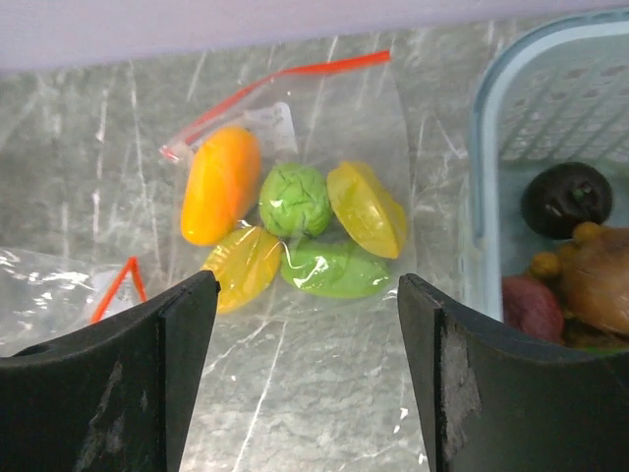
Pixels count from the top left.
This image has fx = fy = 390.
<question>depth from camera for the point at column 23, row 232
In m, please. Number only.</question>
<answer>0.438</answer>
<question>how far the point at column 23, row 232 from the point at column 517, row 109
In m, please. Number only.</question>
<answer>0.515</answer>
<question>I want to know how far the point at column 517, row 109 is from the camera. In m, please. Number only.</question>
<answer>0.264</answer>
